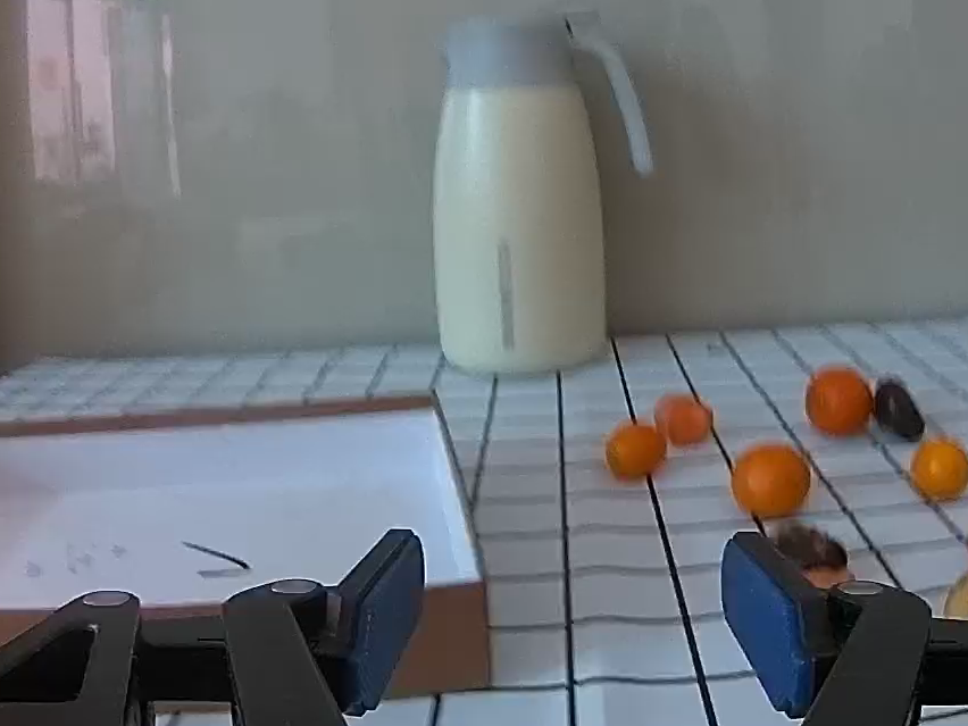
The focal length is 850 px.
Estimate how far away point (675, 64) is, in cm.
72.5
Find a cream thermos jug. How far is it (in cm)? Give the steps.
Position in the image: (519, 240)
Endpoints: (542, 16), (542, 369)
Apparent size = 369 - 16 = 353 px
True size ~ 27.2 cm
Distance = focal length * true size / apparent size = 850 * 27.2 / 353 = 65.5 cm
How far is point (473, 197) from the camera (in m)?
0.63
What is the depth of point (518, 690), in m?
0.29
